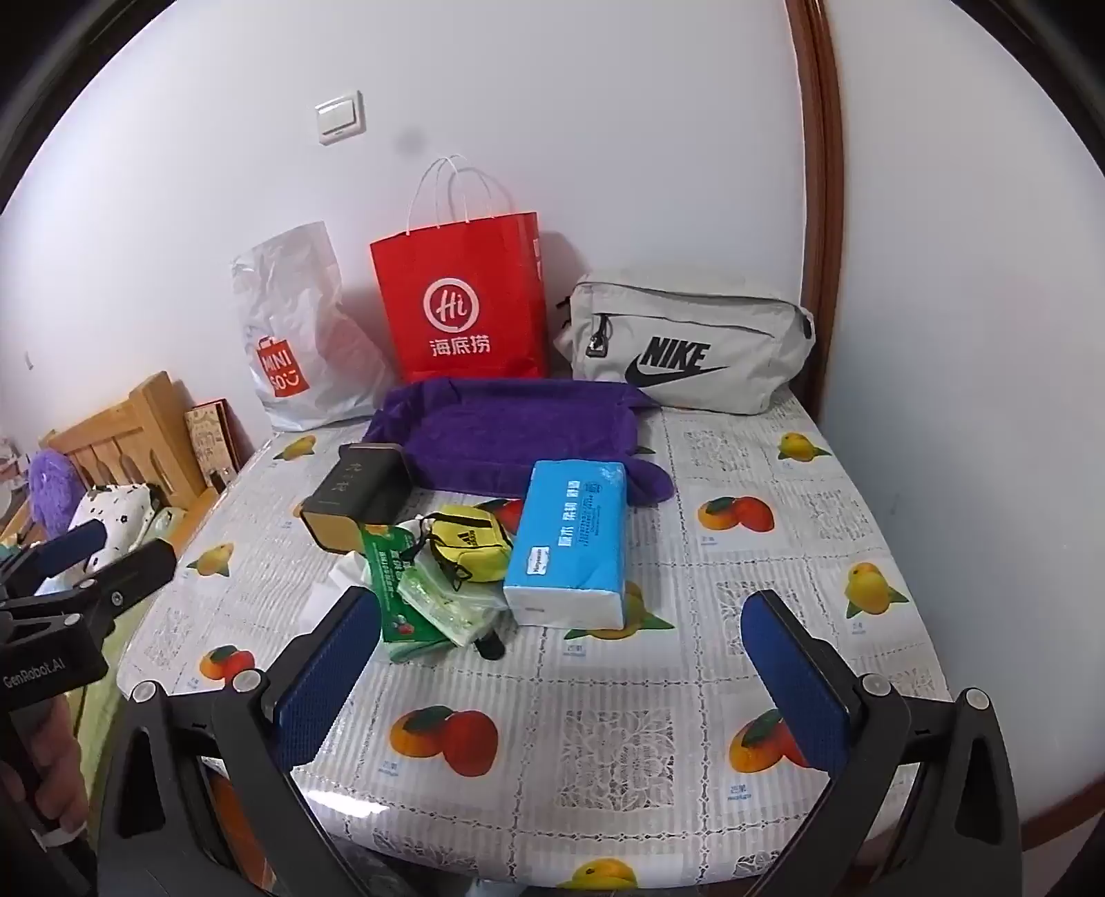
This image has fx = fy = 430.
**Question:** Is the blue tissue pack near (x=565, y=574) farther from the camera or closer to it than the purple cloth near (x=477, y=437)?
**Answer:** closer

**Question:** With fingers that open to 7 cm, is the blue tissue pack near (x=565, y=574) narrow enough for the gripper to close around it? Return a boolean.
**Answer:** false

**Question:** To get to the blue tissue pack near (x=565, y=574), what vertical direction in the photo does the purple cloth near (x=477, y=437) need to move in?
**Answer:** down

